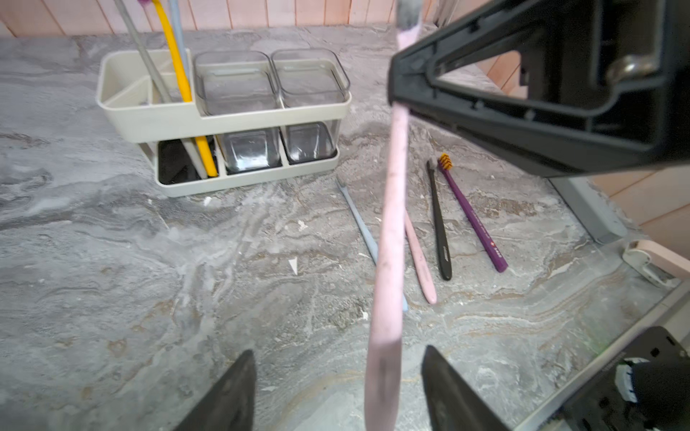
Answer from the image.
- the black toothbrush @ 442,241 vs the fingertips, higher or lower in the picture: Higher
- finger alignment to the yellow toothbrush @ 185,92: Left 13.6 centimeters / up 8.7 centimeters
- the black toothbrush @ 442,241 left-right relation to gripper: Right
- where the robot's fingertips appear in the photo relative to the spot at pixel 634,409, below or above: Above
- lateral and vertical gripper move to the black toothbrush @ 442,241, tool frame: Right 13.3 centimeters / down 7.5 centimeters
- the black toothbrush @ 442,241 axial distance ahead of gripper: 20.4 centimeters
